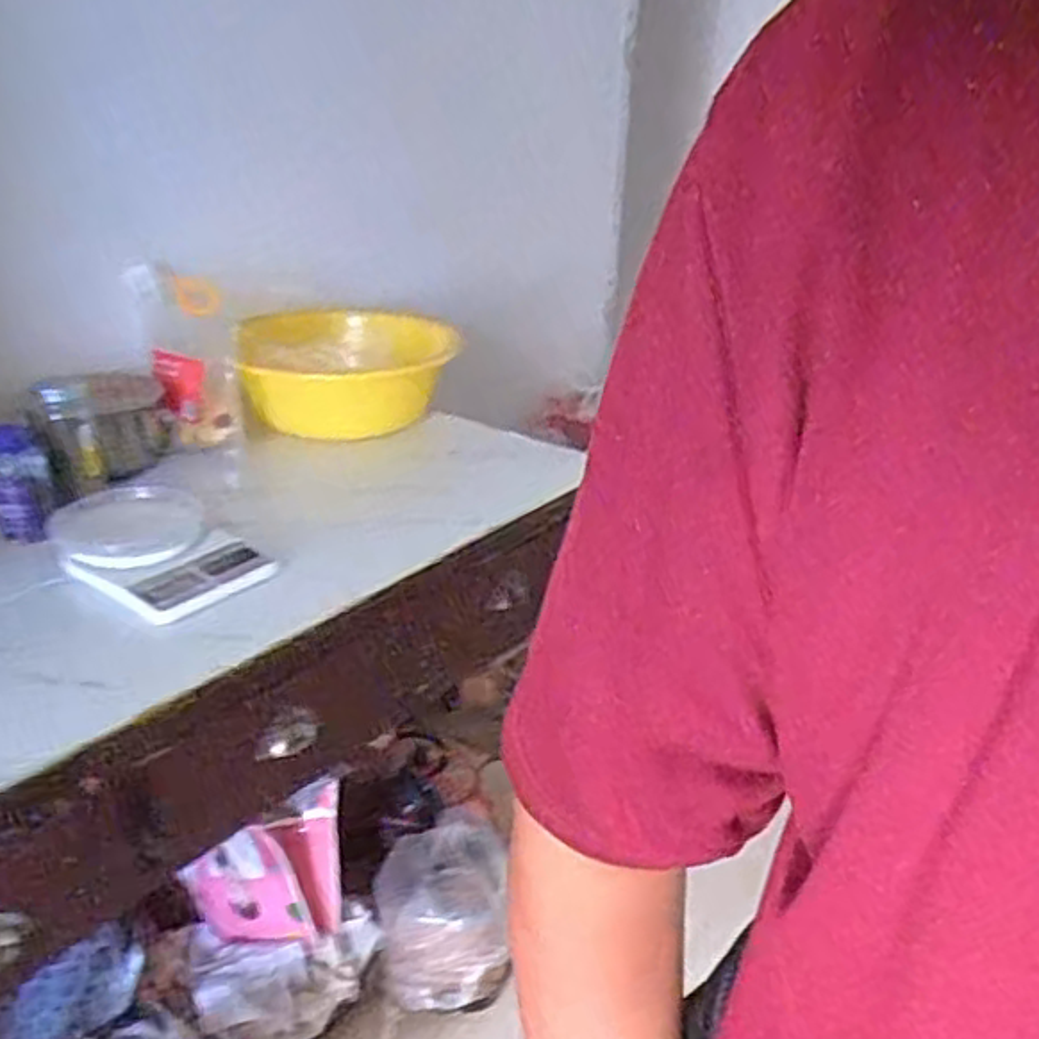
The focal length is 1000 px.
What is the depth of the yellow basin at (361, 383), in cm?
144.3
